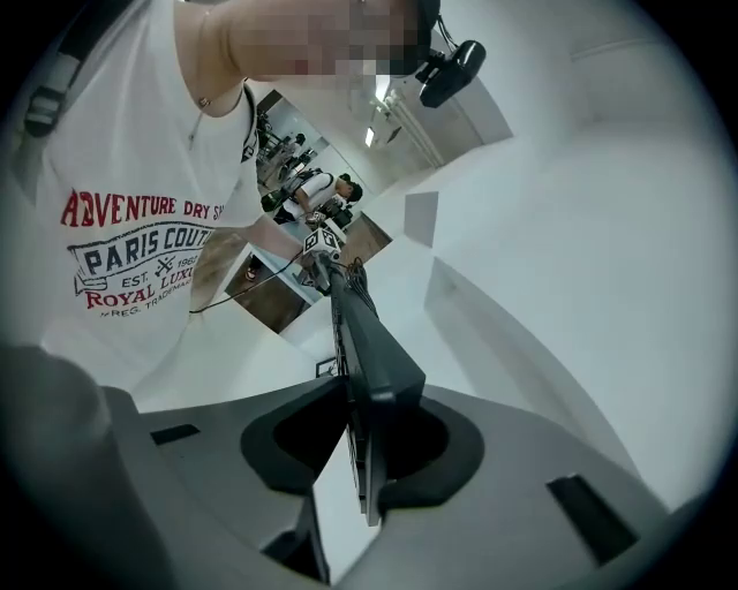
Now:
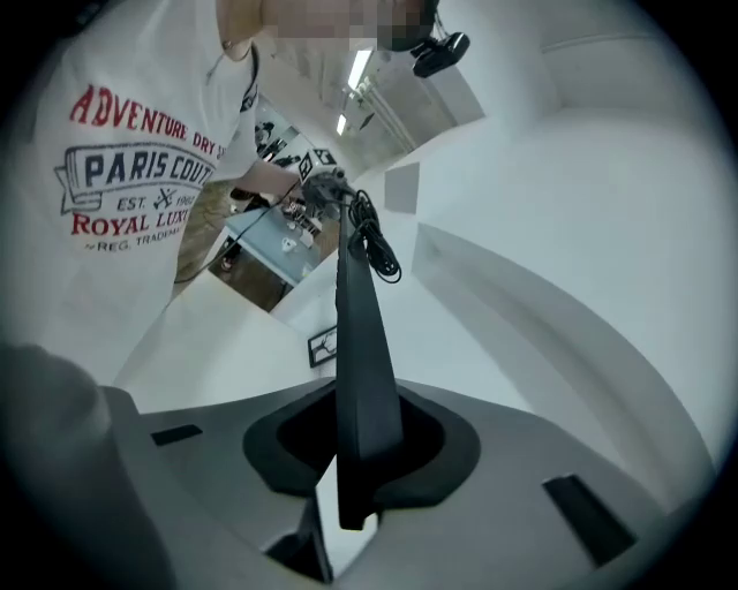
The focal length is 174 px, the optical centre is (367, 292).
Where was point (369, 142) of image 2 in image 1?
[397, 155]
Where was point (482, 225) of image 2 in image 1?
[499, 270]
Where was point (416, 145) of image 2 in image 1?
[443, 162]
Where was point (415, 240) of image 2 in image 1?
[431, 273]
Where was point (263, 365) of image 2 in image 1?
[271, 387]
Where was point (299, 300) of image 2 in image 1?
[313, 322]
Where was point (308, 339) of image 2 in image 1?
[317, 363]
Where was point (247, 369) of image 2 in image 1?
[255, 390]
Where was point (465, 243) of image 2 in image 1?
[478, 289]
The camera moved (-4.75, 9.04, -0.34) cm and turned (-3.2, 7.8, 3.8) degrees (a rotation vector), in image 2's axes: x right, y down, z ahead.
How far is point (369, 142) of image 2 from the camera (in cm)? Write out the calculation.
In image 1: (397, 155)
Lens distortion: too large to triangulate
Depth by eye ≈ 352.4 cm
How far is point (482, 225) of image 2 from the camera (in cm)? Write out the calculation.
In image 1: (499, 270)
Lens distortion: too large to triangulate
Depth by eye ≈ 41.4 cm
